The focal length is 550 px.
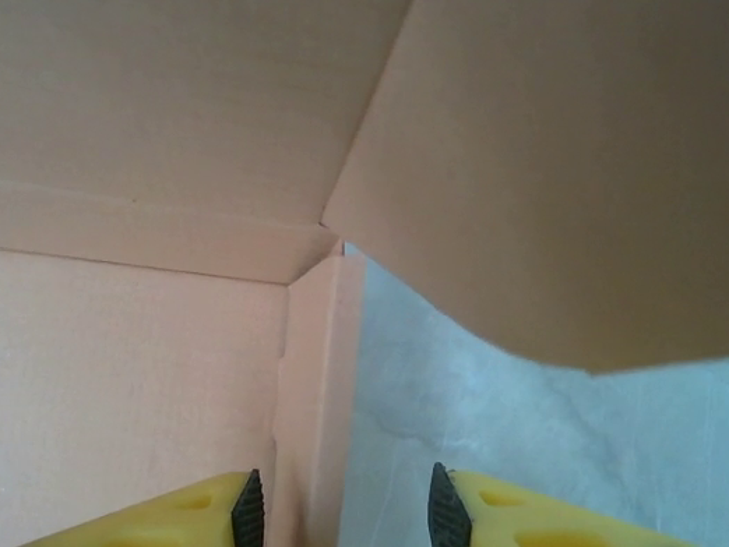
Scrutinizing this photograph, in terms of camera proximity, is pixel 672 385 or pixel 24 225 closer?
pixel 24 225

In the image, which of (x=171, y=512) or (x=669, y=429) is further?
(x=669, y=429)

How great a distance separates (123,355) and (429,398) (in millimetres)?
72

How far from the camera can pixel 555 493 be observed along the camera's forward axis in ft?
0.444

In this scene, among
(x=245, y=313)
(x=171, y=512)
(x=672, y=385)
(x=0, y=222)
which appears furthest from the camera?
(x=672, y=385)

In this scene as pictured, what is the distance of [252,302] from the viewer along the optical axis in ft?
0.421

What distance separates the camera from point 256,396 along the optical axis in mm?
124

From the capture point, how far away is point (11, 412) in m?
0.113

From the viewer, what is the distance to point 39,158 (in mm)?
79

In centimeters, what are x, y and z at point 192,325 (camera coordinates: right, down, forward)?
(-4.0, 1.2, 12.4)

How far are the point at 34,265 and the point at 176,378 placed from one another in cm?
4.1

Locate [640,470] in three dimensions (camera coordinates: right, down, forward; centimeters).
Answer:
(7.1, 5.1, 14.1)

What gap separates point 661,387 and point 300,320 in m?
0.099

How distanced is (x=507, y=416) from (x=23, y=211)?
116 millimetres

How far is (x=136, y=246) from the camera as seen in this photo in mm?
112

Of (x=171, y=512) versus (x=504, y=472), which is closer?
(x=171, y=512)

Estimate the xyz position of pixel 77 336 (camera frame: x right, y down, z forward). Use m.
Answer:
(-0.064, 0.014, 0.118)

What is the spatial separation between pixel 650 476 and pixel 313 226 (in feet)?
0.367

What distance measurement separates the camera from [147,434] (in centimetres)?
11.8

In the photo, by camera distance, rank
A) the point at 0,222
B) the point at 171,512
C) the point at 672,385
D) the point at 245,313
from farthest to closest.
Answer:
the point at 672,385
the point at 245,313
the point at 0,222
the point at 171,512

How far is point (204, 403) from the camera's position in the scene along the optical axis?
0.122 m

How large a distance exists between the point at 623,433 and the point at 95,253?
0.136 meters

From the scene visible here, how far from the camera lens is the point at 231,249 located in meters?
0.109
